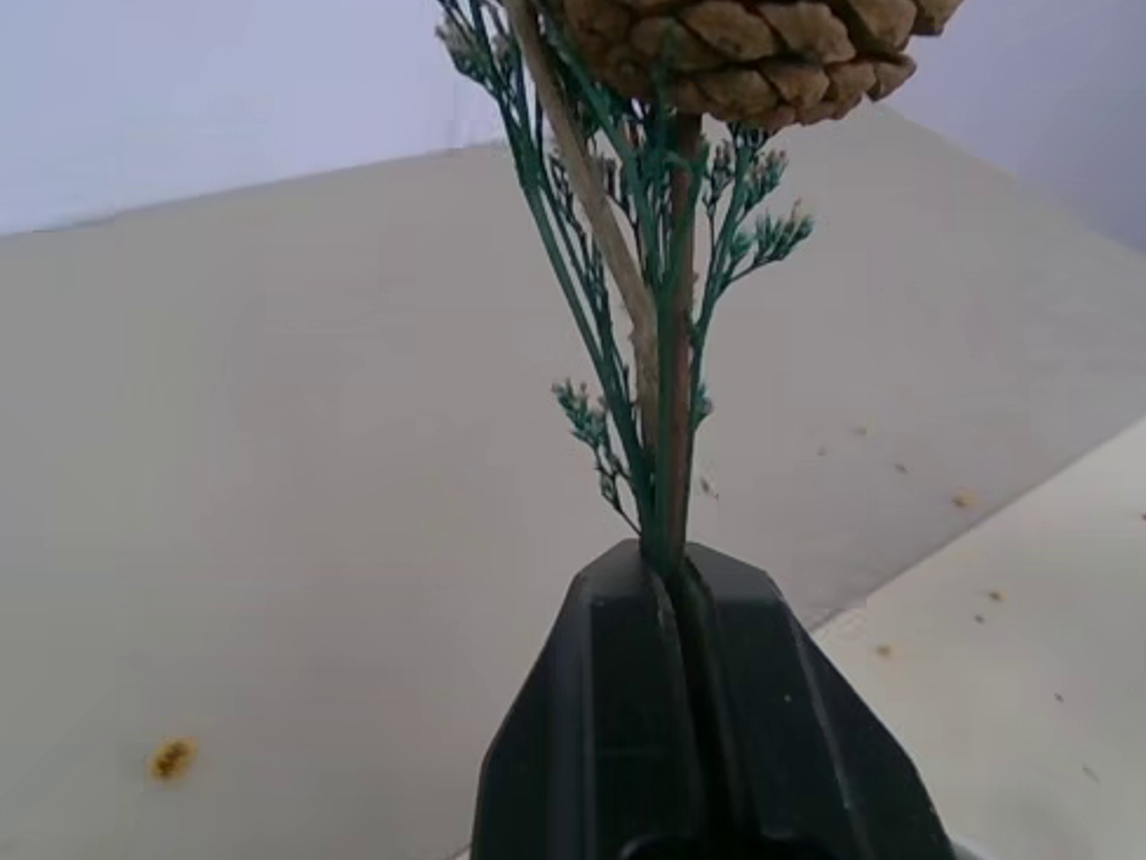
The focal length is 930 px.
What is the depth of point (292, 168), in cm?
53.8
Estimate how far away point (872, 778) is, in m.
0.066
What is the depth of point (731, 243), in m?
0.101
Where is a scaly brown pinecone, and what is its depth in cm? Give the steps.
Pixel: (724, 15)
Edges: (564, 31), (940, 31)
Span in pixels = 940 - 564 = 376 px
True span ~ 3.5 cm
Depth = focal length * true span / span in pixels = 930 * 3.5 / 376 = 8.7 cm
